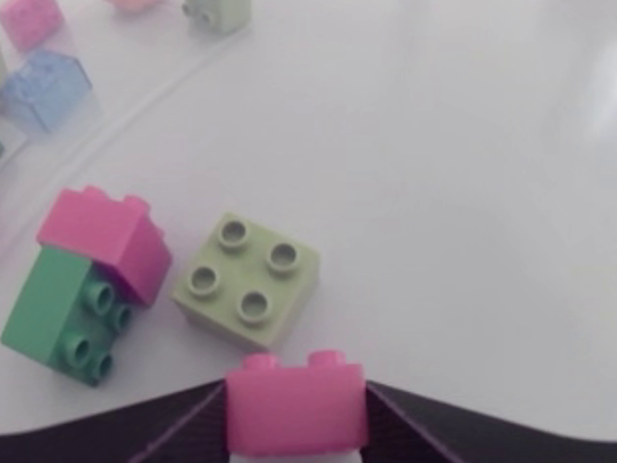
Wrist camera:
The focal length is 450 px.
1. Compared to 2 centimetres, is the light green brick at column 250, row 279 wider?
yes
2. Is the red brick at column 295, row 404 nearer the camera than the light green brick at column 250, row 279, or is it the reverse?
the red brick
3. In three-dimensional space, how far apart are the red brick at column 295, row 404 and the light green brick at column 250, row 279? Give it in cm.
about 4.1 centimetres
